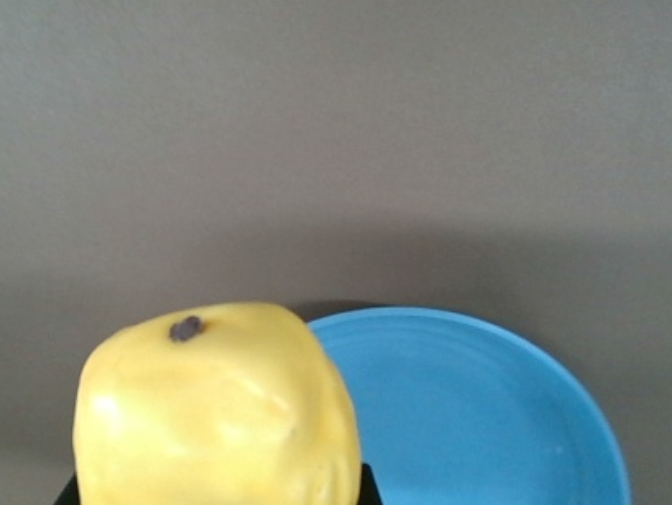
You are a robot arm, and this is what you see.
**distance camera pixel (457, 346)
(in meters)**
0.270 m

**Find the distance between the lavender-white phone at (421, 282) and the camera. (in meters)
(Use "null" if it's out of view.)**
null

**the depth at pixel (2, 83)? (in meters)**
0.245 m

